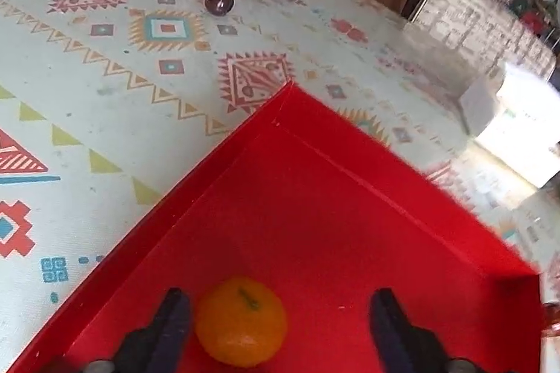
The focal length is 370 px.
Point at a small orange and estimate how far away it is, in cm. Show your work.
Location: (240, 318)
Opposite edges: (200, 343), (281, 302)
Apparent size = √((281 - 200)² + (343 - 302)²) = 91 px
Actual size ≈ 3.5 cm
Depth = focal length × actual size / apparent size = 370 × 3.5 / 91 = 14.2 cm
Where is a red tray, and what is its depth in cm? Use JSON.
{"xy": [300, 203], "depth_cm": 21.7}
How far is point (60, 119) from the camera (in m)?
0.185
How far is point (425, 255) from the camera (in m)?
0.235
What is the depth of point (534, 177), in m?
0.394
